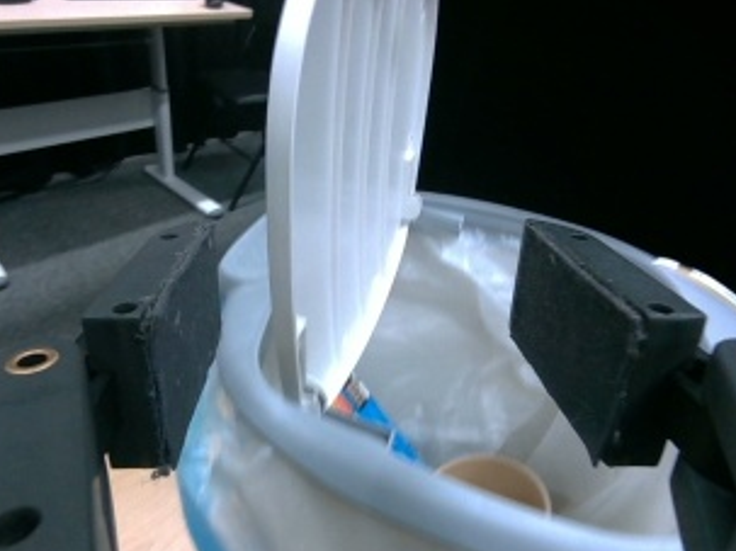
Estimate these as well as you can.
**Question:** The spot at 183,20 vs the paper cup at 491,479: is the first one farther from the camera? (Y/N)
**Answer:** Y.

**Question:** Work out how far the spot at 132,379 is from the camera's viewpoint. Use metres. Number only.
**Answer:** 0.072

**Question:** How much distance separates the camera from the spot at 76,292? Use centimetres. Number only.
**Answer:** 156.8

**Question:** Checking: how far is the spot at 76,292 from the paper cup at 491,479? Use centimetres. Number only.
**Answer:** 159.8

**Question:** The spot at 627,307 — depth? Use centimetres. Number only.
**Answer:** 7.7

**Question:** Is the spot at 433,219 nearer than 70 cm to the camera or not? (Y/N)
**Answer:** Y.

